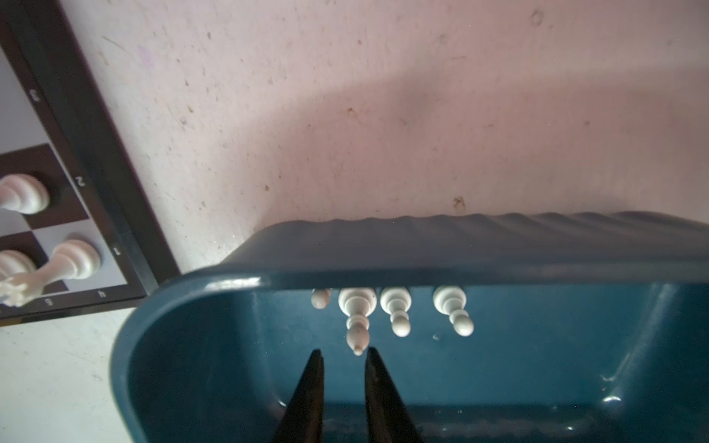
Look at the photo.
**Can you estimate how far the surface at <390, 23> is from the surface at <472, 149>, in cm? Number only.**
5.9

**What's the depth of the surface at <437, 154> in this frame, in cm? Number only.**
11.0

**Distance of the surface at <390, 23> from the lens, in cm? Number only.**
9.5

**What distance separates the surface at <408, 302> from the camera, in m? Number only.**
0.128

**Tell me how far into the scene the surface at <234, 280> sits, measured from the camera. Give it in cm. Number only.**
5.9

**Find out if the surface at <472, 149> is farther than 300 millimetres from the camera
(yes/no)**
no

